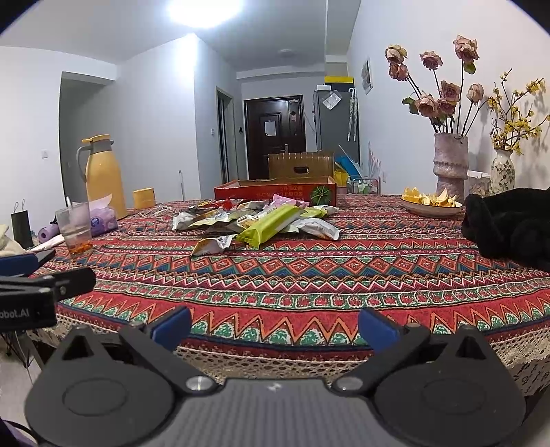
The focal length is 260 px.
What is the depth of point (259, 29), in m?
2.477
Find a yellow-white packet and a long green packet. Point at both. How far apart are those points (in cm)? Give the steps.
Yellow-white packet: at (213, 246), depth ≈ 39.6 cm
Long green packet: at (272, 224), depth ≈ 43.6 cm
Offset in the image plane ≈ 9.9 cm
Depth offset = 43.6 − 39.6 = 4.0 cm
Straight-line distance = √(offset in the image plane² + depth offset²) = √(9.9² + 4.0²) = 10.7 cm
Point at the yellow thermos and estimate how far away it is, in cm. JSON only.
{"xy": [101, 172], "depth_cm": 68.1}
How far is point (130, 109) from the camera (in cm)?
273.7
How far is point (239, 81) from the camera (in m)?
4.321
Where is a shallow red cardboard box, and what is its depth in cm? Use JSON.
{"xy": [275, 191], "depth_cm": 65.4}
